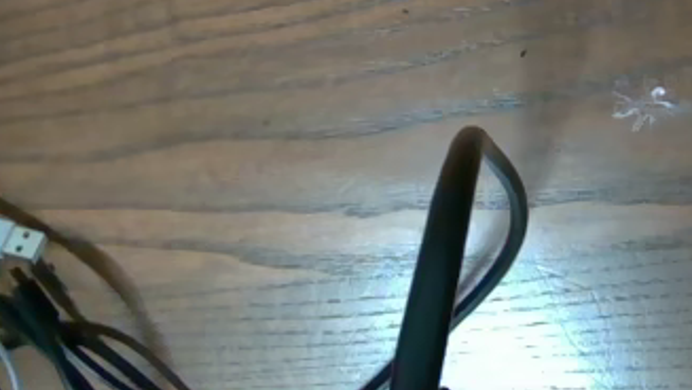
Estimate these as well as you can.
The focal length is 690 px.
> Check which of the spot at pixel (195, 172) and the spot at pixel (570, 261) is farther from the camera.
The spot at pixel (195, 172)
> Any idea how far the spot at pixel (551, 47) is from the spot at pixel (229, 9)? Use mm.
96 mm
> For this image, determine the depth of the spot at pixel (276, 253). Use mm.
236 mm
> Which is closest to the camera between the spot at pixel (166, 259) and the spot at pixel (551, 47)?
The spot at pixel (551, 47)
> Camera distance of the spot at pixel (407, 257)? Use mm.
221 mm
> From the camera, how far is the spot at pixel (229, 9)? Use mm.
213 mm
